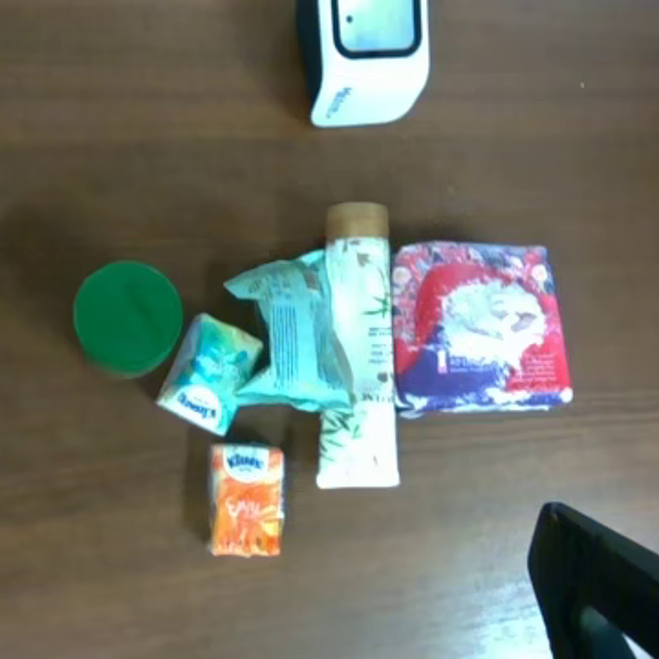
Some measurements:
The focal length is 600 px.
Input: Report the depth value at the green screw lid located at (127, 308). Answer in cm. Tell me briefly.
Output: Looks like 36.2 cm.
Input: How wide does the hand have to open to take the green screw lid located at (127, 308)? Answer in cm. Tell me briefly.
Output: About 6.7 cm, judging by the image.
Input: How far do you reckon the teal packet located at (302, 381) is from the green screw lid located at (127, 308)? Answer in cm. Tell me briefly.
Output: 13.0 cm or so.
